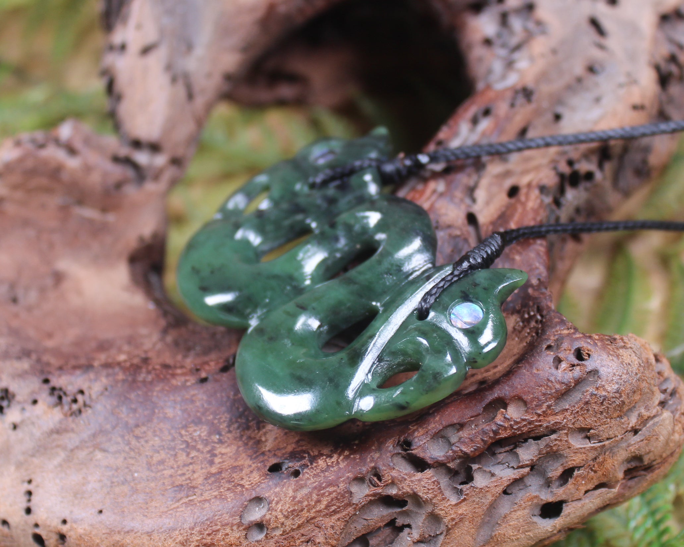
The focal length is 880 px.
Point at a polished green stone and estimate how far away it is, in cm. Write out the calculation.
Location: (339, 294)
Edge pixels: (205, 226), (484, 365)
Size in the image = sqrt((484 - 205)^2 + (365 - 226)^2) = 312 px
True size: about 4.6 cm
Distance = focal length * true size / size in the image = 880 * 4.6 / 312 = 13.0 cm
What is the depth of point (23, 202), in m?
0.16
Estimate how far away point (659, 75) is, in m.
0.16
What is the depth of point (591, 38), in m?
0.15
